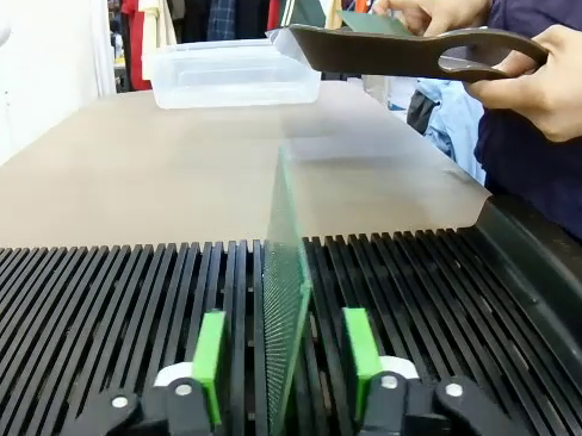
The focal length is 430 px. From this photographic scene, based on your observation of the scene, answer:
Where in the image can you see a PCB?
(285,276)

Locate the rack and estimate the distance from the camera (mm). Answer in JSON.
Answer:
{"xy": [54, 312], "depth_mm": 215}

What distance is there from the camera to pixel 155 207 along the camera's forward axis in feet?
1.183

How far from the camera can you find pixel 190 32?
5.878ft

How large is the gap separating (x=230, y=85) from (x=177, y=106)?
0.350 feet

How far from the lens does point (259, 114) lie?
675 mm

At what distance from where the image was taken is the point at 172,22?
176.9 centimetres

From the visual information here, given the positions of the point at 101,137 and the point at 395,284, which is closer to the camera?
the point at 395,284

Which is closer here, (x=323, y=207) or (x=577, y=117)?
(x=577, y=117)

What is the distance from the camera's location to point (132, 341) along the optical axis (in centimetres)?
20.1

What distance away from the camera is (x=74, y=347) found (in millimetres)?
193

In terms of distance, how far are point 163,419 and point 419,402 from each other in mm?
61

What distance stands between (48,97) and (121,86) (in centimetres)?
75.6

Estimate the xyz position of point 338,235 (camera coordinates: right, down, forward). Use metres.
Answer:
(0.033, 0.012, 0.300)

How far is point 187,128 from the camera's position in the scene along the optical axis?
61.0 cm

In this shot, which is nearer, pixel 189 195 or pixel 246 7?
pixel 189 195

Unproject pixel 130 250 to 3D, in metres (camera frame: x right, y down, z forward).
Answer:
(-0.111, 0.023, 0.283)

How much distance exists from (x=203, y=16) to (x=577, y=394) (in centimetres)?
194.3

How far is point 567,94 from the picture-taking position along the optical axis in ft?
0.807
